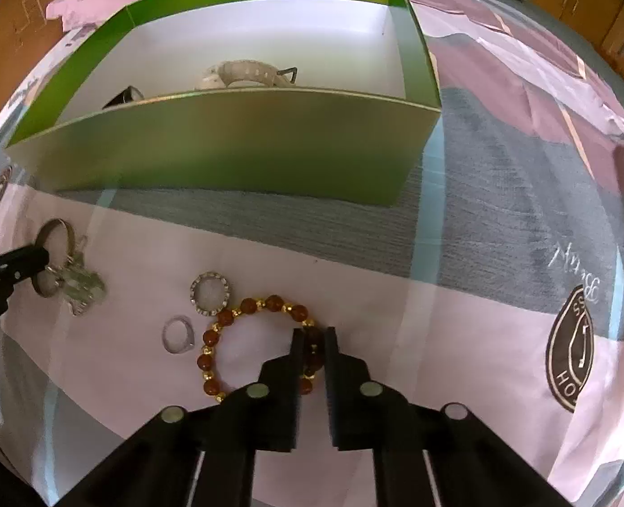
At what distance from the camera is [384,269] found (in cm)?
13.5

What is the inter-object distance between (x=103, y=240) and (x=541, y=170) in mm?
316

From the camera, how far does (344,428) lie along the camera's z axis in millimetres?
65

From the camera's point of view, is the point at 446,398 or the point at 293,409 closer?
the point at 293,409

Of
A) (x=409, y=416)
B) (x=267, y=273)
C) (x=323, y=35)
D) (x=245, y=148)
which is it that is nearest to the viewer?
(x=409, y=416)

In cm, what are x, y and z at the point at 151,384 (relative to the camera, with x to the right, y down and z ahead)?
(-8.5, 6.8, 11.7)

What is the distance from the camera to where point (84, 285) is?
12.9cm

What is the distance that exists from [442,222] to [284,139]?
0.315ft

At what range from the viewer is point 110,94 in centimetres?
19.1

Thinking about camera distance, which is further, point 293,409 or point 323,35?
point 323,35

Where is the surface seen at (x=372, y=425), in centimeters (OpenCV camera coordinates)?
(1.7, 4.8, 6.6)

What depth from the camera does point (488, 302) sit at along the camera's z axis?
0.417ft

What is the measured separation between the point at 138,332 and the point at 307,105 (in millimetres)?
138

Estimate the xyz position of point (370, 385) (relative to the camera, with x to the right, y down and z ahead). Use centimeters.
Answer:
(1.8, 4.1, 7.8)

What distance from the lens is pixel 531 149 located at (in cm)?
15.8

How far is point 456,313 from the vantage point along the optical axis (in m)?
0.126

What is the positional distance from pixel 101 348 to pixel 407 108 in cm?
19.2

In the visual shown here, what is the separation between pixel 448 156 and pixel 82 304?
255 mm

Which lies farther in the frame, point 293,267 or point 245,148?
point 293,267

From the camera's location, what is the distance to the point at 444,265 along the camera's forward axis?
134 millimetres

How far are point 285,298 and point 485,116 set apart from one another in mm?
193

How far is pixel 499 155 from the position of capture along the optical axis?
0.500 feet

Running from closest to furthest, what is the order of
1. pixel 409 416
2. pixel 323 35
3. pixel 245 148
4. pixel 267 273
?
pixel 409 416, pixel 245 148, pixel 267 273, pixel 323 35
